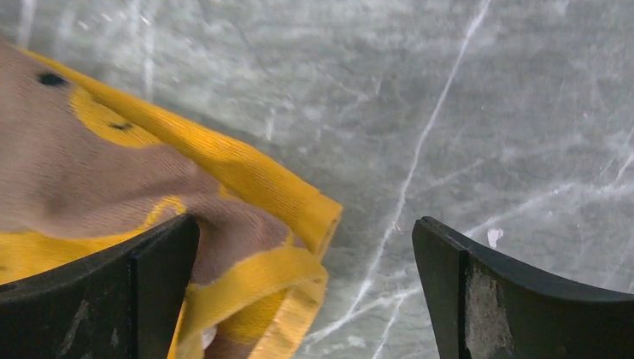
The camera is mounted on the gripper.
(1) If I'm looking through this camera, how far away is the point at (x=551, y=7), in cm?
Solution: Close to 18.6 cm.
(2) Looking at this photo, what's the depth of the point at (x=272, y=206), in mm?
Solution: Approximately 169 mm.
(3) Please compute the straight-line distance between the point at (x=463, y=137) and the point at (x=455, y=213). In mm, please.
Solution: Looks like 38 mm.
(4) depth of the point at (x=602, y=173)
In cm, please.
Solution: That's 18.3 cm.
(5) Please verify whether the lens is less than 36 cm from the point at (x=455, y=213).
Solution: yes
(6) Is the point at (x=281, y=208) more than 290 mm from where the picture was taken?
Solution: no
